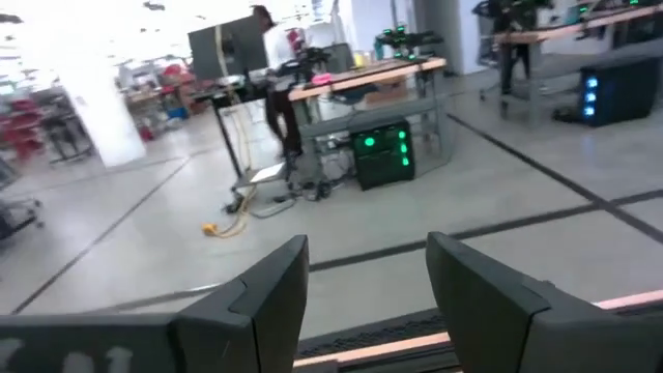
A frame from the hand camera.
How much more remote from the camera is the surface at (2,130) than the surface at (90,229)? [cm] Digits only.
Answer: 116
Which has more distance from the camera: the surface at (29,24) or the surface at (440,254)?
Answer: surface at (29,24)
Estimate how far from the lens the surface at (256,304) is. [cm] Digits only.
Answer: 6
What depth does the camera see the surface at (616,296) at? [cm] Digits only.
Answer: 130
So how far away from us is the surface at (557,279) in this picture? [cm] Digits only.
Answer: 145
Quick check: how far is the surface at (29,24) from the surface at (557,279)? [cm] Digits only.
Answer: 599
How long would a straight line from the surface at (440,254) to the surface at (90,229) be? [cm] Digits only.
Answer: 384
